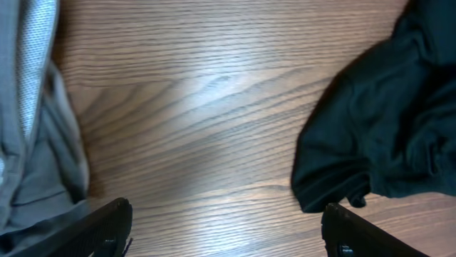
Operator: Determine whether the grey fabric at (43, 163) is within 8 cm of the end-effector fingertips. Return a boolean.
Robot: False
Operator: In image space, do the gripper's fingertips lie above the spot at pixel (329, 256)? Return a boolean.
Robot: True.
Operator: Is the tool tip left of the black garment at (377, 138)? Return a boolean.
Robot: True
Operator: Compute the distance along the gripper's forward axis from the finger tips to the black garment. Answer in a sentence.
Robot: Measured along the approach axis, the fingertips are short of the black garment by 17.5 cm.
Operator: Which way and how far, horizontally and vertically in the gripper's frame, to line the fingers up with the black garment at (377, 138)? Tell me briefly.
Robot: The gripper should go 18.1 cm right and 6.1 cm down.
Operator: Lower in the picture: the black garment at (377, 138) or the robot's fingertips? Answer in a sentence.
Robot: The robot's fingertips are lower in the picture.
